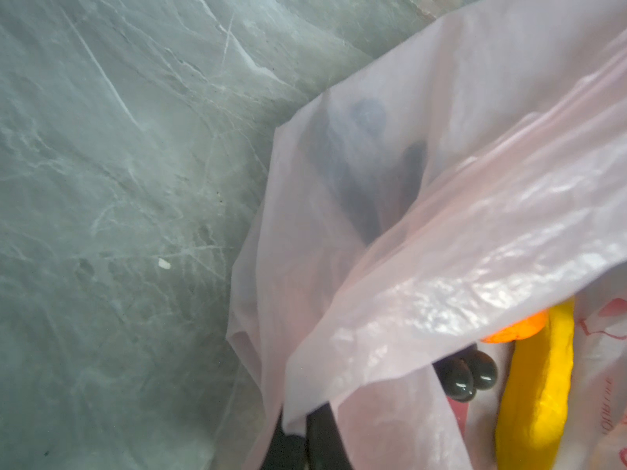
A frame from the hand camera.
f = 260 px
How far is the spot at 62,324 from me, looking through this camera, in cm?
10.6 centimeters.
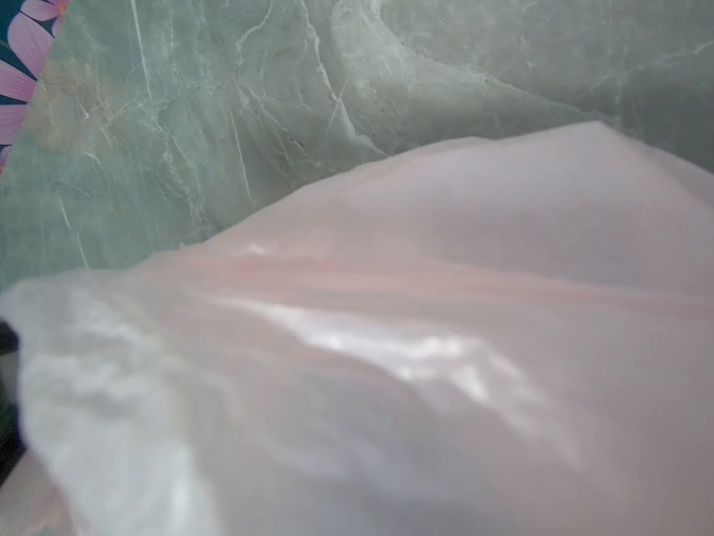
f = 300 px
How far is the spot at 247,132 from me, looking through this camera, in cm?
20.7 centimeters.
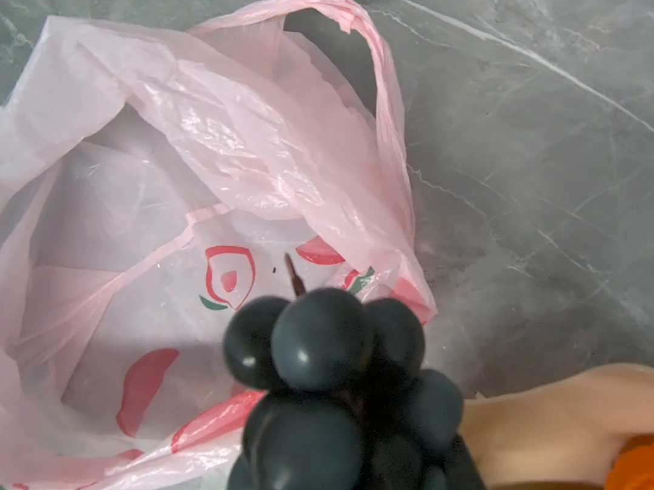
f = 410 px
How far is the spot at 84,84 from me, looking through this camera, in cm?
23.8 centimeters.
